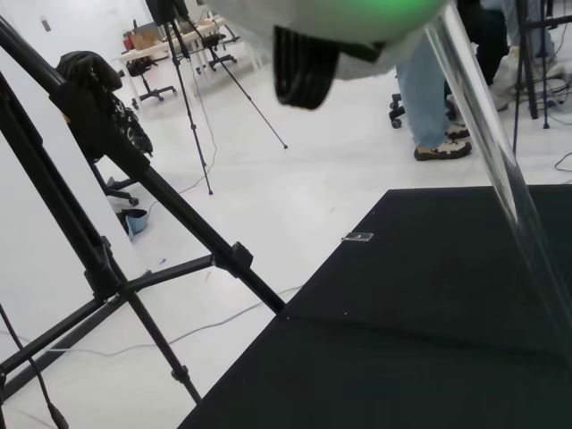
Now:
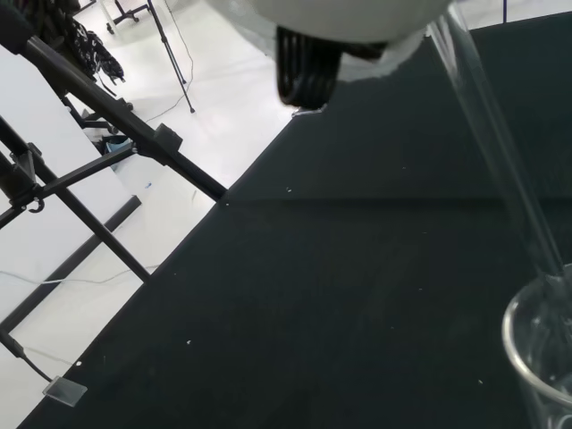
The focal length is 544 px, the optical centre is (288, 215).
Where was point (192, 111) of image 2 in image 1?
[211, 193]
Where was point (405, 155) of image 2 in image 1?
[449, 296]
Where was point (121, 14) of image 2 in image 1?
[147, 92]
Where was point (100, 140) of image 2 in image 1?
[120, 211]
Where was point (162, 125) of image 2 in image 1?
[237, 243]
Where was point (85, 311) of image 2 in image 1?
[90, 384]
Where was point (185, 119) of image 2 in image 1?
[203, 200]
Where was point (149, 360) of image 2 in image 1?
out of view
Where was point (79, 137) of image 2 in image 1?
[106, 211]
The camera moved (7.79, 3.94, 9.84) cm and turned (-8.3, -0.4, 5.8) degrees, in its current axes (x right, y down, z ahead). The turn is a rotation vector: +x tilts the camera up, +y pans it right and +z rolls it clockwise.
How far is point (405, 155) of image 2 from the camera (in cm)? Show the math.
Same point in image 1: (449, 296)
Lens distortion: small
With the camera's turn undone = (449, 296) rotated by (8.3, 0.4, -5.8) degrees = (455, 200)
Disparity in x = 455 - 405 = 50 px
Pixels from centre = 455 - 288 = 167 px
Depth = (focal length * move right - pixels from centre * move ahead) / disparity = (544 * 7.79 - 167 * 9.84) / 50 = (4237.76 - 1643.28) / 50 = 2594.48 / 50 = 51.9 cm
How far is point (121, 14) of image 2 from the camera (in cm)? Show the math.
Same point in image 1: (147, 92)
Lens distortion: small
With the camera's turn undone = (147, 92) rotated by (8.3, 0.4, -5.8) degrees = (129, 22)
Disparity in x = 129 - 121 = 8 px, too small to triangulate
Depth by eye: about 667.7 cm
